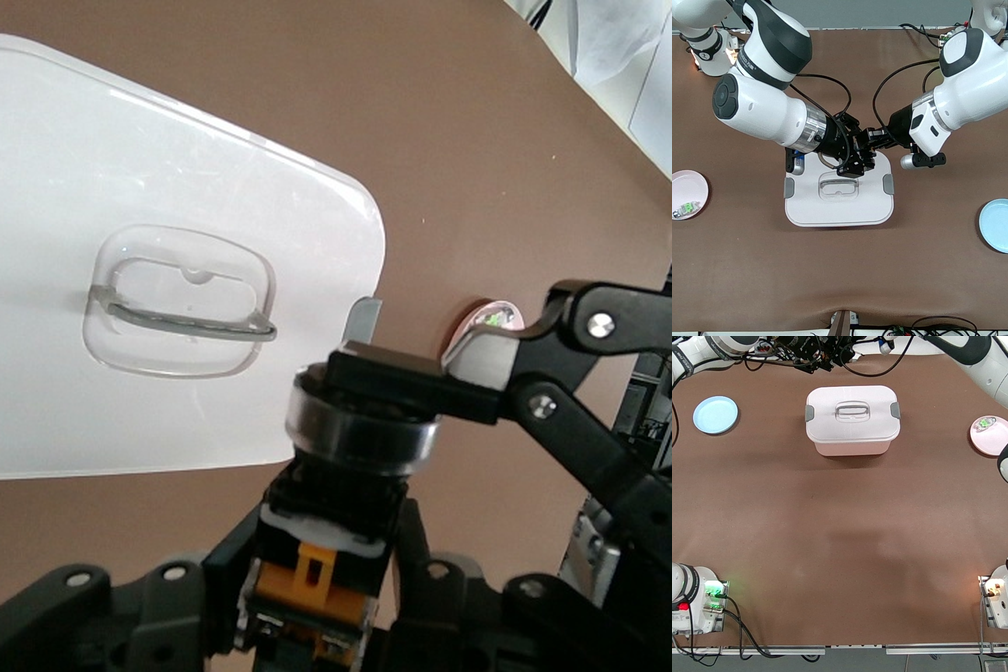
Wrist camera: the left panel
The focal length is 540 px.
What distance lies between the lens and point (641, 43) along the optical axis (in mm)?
869

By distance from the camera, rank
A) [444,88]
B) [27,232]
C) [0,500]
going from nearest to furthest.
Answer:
[27,232], [0,500], [444,88]

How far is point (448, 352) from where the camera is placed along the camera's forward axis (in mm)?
136

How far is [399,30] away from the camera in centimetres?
57.9

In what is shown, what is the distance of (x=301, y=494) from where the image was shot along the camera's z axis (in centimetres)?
11.5

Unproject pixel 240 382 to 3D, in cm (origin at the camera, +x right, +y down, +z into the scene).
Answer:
(-7.0, 3.4, 40.1)

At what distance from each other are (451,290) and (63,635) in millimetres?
698

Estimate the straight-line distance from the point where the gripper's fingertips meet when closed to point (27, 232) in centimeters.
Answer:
23.6

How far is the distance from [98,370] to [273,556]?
25.6cm

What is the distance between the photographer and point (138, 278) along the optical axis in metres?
0.334

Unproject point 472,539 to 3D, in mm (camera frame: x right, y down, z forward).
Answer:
(256, 382, 996)

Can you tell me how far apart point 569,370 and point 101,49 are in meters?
0.442

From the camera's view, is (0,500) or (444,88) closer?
(0,500)

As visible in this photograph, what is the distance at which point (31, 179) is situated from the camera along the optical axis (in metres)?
0.285

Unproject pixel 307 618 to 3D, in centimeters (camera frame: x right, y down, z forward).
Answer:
(-0.6, 5.9, 11.2)

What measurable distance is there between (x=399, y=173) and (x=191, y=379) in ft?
1.257

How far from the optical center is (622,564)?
112 mm

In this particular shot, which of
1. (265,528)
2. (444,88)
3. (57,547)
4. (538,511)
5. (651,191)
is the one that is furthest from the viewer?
(538,511)

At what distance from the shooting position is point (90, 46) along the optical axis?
1.373 feet

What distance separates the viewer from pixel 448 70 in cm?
63.7

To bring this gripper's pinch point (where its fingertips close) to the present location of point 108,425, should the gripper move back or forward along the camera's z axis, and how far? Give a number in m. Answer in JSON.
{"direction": "forward", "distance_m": 0.187}

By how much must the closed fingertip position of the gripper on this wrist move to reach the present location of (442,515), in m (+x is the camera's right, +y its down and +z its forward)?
(0.181, 0.242, 0.744)

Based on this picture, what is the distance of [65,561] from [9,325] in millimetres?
318

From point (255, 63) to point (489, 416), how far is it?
474 mm

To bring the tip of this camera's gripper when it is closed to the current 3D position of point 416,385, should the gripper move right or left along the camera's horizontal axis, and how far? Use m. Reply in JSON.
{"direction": "right", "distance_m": 0.018}

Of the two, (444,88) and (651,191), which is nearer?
(444,88)
